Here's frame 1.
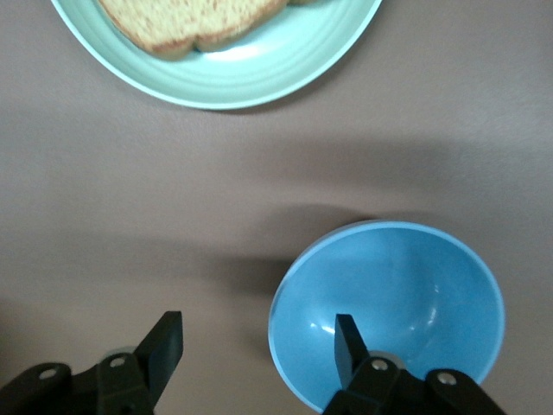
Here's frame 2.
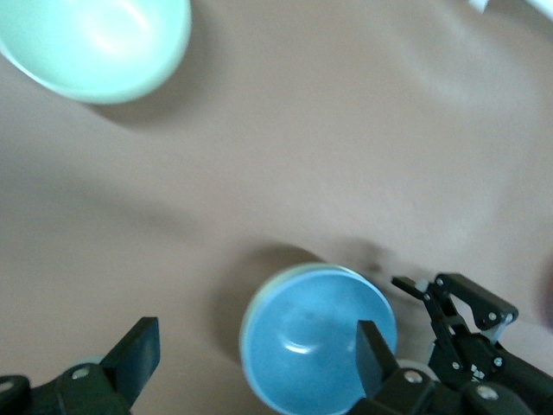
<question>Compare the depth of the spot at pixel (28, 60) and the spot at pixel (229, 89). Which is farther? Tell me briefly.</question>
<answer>Farther: the spot at pixel (229, 89)</answer>
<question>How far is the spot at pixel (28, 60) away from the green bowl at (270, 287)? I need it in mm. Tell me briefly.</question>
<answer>Roughly 248 mm.</answer>
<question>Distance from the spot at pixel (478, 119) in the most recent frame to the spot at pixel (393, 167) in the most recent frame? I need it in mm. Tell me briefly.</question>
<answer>Somewhere around 111 mm.</answer>
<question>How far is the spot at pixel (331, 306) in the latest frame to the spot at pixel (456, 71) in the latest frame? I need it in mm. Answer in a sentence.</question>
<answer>It's about 276 mm.</answer>
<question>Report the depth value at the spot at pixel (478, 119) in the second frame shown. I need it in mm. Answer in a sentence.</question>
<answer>The camera is 361 mm from the spot at pixel (478, 119) in the second frame shown.</answer>
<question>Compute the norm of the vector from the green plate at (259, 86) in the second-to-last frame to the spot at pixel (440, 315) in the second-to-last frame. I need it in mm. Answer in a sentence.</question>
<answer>It's about 192 mm.</answer>
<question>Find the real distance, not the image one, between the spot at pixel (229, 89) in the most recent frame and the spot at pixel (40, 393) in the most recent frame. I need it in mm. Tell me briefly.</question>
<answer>~267 mm</answer>
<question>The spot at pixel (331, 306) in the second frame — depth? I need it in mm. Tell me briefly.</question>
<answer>Somewhere near 315 mm.</answer>
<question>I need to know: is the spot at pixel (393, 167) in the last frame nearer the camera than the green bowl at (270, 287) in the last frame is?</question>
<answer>no</answer>
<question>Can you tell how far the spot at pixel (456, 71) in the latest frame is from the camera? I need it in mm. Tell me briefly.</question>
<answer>Somewhere near 349 mm.</answer>
